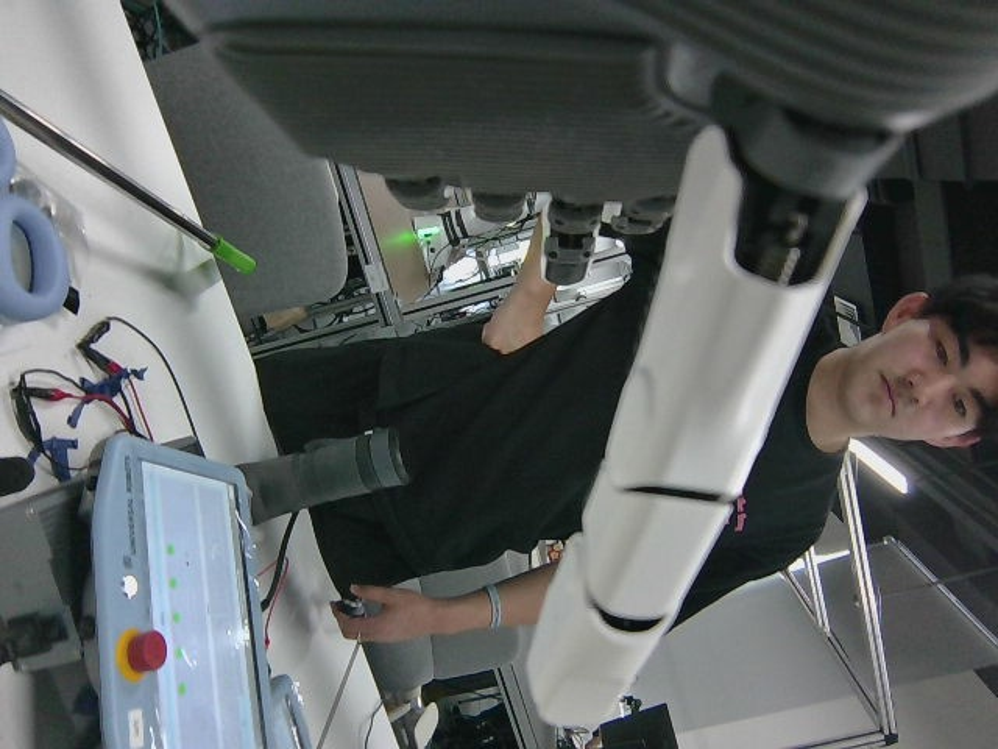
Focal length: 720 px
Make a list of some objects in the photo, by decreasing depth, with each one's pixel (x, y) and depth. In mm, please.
- gray chair: [251, 186]; 1225 mm
- alligator clip test lead: [86, 345]; 696 mm
- alligator clip test lead: [44, 394]; 622 mm
- teach pendant with screen: [180, 660]; 566 mm
- light blue ring: [7, 144]; 535 mm
- light blue ring: [50, 267]; 534 mm

